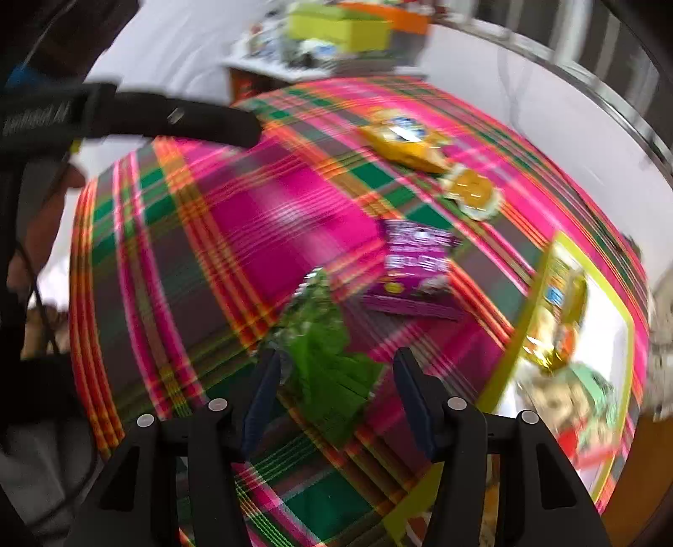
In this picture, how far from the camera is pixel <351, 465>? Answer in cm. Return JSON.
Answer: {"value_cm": 11.9}
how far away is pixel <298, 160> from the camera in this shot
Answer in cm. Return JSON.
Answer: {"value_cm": 24.5}
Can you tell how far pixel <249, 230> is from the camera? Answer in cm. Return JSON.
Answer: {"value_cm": 19.6}
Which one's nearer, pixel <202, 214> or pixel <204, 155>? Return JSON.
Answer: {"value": "pixel <202, 214>"}
